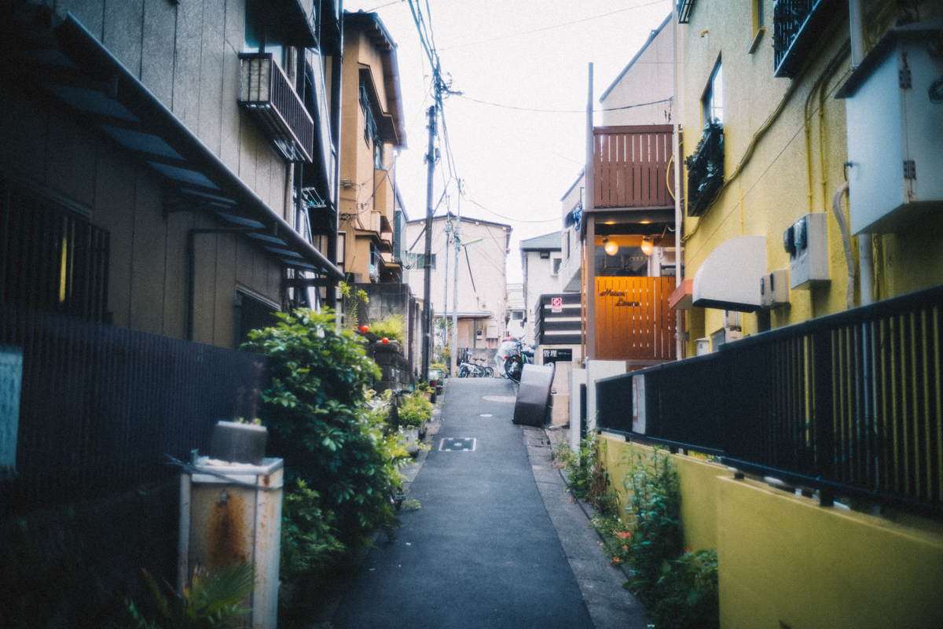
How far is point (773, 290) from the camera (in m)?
5.55
